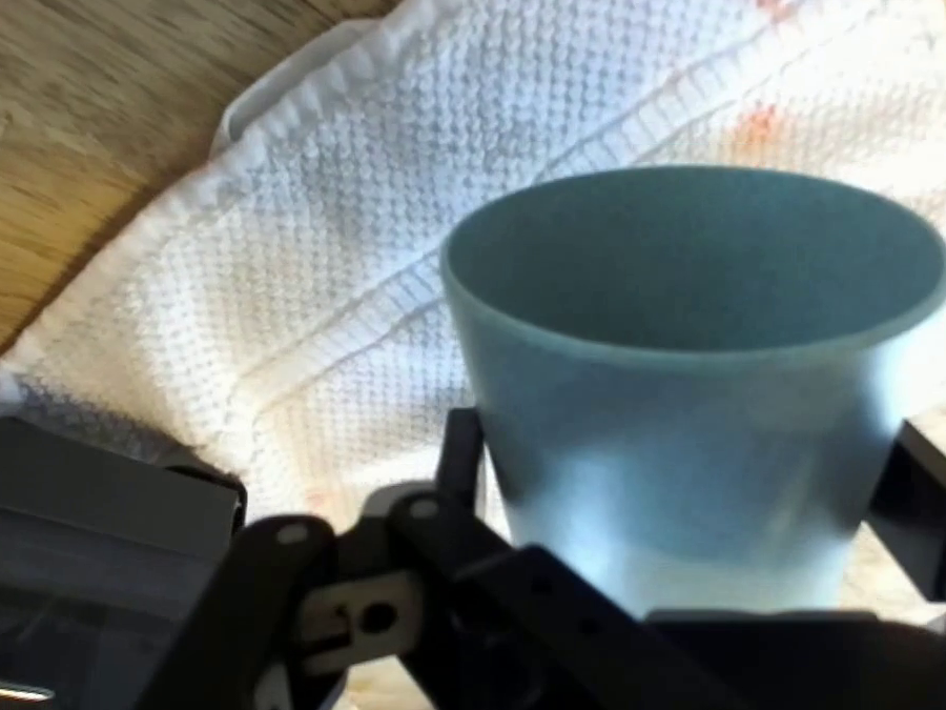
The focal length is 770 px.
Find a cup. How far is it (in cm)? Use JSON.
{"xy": [694, 303], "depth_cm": 18.0}
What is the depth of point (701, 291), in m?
0.179
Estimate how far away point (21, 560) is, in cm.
20.9
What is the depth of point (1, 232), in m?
0.199
